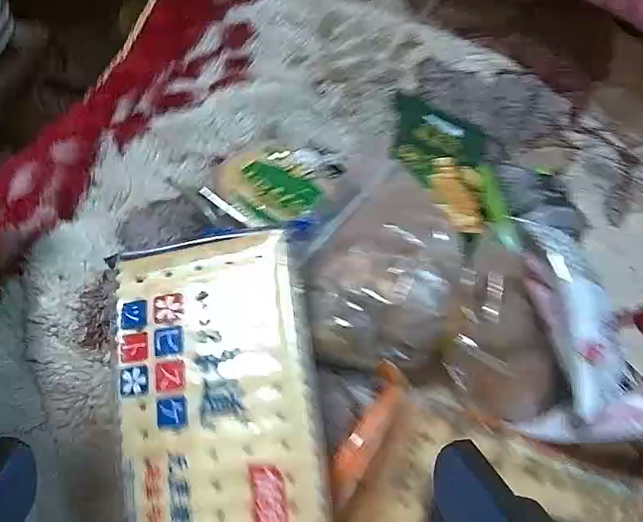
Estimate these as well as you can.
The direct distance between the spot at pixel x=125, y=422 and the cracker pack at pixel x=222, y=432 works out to 2.9 cm.
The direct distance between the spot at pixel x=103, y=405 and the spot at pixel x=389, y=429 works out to 9.1 cm.
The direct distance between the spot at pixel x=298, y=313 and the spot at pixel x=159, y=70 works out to 20.7 cm.
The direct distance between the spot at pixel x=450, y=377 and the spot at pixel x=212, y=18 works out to 25.1 cm.
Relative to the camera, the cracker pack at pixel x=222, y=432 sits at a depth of 12.5 cm.
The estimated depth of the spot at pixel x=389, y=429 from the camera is 13.8 cm.
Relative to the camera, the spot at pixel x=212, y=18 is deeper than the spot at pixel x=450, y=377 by 12.7 cm.
